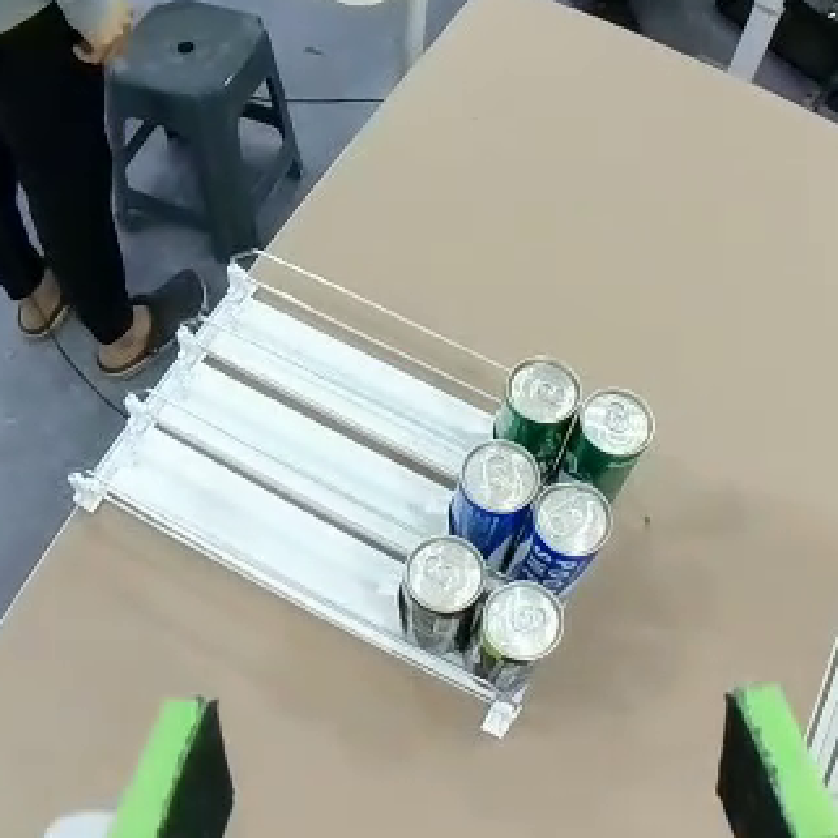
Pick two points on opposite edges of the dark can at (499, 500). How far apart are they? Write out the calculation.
Real size ~ 4.8 cm
Opposite edges: (458, 485), (529, 512)
Size in pixels = sqrt((529 - 458)**2 + (512 - 485)**2) = 76 px
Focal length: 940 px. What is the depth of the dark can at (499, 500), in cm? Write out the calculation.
Depth = focal length * real size / size in pixels = 940 * 4.8 / 76 = 59.4 cm
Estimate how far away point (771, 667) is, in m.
0.710
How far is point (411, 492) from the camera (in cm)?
73.7
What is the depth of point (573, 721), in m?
0.674
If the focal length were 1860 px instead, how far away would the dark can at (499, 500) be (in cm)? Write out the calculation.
Depth = focal length * real size / size in pixels = 1860 * 4.8 / 76 = 117.5 cm
